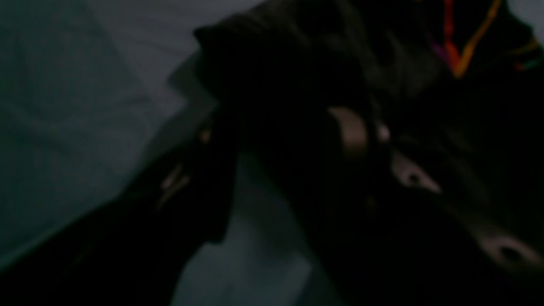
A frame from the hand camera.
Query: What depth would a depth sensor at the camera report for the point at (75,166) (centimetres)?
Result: 16.9 cm
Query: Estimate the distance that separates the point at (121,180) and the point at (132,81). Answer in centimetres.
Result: 5.8 cm
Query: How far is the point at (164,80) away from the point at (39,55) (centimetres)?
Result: 6.6 cm
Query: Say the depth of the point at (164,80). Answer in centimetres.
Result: 19.1 cm
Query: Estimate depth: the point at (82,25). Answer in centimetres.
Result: 18.9 cm
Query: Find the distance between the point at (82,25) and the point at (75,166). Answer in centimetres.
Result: 8.3 cm
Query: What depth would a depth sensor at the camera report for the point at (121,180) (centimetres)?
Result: 17.2 cm
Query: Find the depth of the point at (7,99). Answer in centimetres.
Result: 17.1 cm
